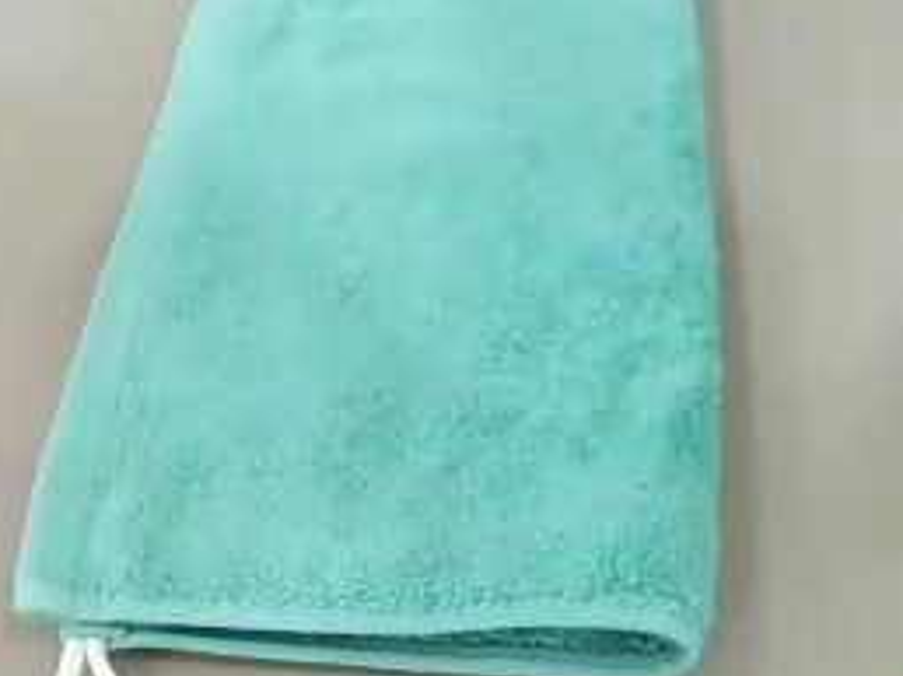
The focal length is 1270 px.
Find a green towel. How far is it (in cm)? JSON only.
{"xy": [390, 415], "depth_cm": 33.8}
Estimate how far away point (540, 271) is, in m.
0.364
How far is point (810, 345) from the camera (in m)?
0.354
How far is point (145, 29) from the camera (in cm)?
43.5
